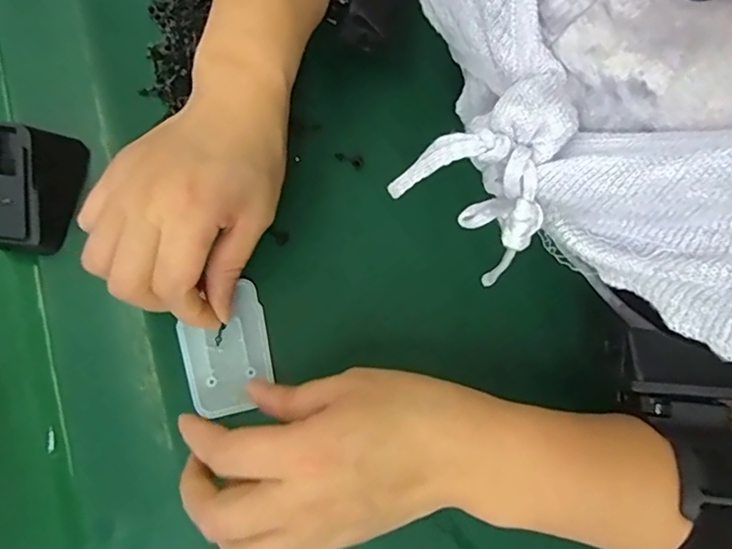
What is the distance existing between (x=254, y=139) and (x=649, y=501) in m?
0.227

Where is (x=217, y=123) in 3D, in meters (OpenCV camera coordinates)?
(-0.069, -0.070, 0.253)

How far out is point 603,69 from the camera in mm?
178

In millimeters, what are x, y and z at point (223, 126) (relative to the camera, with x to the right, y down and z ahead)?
(-66, -68, 253)

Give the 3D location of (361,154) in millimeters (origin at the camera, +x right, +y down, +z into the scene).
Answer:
(-3, -72, 333)

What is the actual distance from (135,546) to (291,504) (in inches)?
4.04

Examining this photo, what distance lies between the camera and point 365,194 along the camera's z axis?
33.0 cm

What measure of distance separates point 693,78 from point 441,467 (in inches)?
6.40

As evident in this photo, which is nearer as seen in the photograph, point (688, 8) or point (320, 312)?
point (688, 8)

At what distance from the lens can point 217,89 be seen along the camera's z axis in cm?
26.2

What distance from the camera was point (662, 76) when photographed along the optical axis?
0.169 metres

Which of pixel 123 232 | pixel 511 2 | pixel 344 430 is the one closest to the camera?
pixel 511 2

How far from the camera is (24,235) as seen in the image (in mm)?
284

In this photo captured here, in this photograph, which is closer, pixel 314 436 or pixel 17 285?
pixel 314 436

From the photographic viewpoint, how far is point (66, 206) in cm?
30.2

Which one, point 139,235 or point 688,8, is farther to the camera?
point 139,235

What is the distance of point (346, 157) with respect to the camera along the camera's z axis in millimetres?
329

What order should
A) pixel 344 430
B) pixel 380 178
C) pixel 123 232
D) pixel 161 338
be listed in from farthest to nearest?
pixel 380 178 → pixel 161 338 → pixel 123 232 → pixel 344 430

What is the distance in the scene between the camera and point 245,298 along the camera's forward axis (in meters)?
0.300

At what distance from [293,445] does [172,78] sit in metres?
0.231

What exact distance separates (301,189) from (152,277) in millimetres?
112

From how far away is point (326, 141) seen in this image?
334 mm

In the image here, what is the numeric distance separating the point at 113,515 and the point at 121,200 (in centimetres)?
15.6
